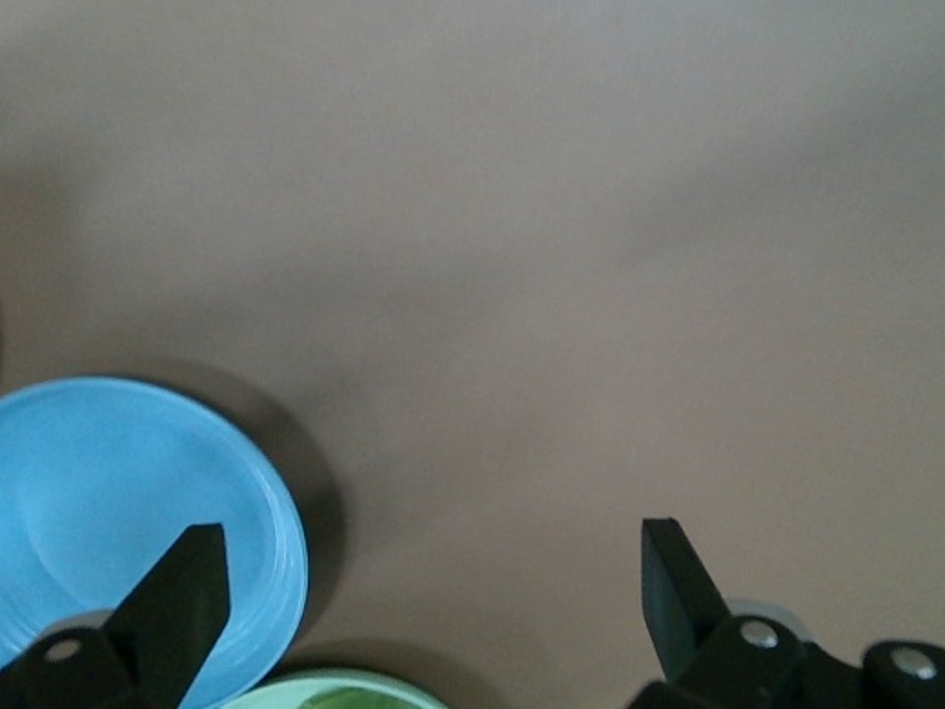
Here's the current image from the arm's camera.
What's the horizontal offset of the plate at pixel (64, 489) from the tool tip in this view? Maybe 8.2 inches to the left.
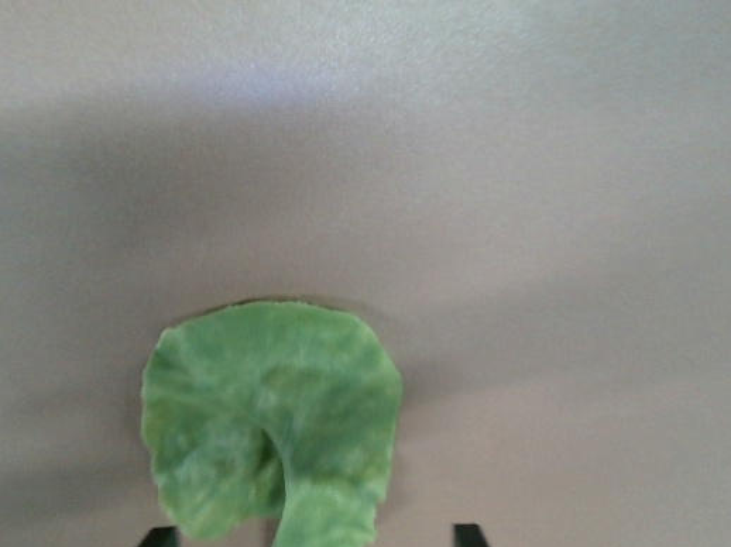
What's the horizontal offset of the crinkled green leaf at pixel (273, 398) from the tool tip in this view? Maybe 0.8 inches to the left.
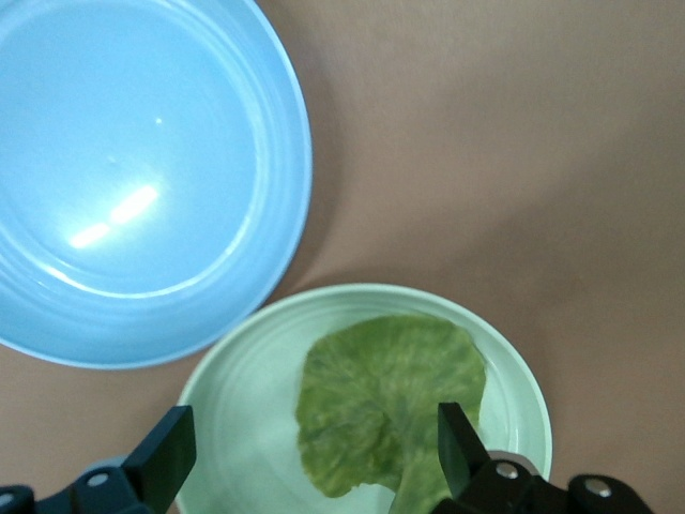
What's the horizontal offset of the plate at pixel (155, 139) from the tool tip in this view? Maybe 3.1 inches to the left.
